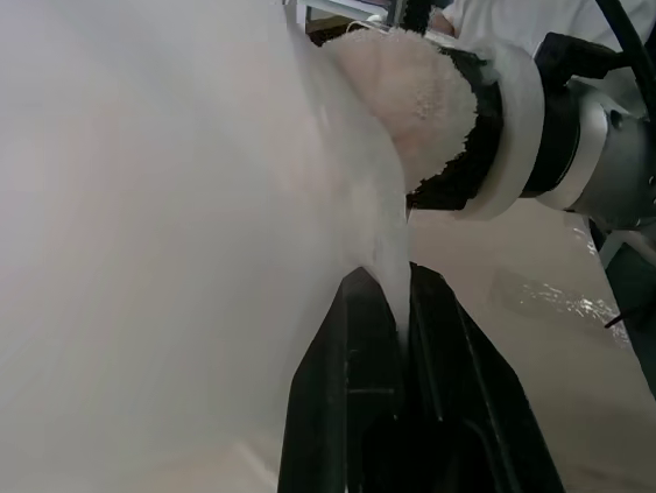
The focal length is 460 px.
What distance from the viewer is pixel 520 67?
0.137m

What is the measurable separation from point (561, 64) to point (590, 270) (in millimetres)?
267

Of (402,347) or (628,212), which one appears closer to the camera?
(402,347)

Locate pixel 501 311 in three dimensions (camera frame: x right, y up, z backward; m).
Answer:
(0.115, -0.043, -0.301)

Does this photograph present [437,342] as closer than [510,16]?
Yes

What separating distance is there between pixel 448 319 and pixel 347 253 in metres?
0.026

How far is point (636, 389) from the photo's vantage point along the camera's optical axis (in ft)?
0.871

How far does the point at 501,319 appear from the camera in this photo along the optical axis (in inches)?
11.60

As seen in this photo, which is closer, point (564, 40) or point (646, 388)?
point (564, 40)

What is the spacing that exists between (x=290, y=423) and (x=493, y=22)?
1086 mm

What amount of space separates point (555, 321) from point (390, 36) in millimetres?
254

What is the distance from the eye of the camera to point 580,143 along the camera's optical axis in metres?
0.153

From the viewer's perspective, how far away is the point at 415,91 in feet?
0.392

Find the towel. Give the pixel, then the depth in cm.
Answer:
(417, 101), 12.0 cm

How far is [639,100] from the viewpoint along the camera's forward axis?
16.0cm

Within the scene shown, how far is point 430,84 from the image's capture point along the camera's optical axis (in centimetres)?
12.2

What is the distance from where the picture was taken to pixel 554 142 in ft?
0.489

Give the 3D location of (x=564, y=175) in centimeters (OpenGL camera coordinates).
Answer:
(8.5, 2.6, -16.1)
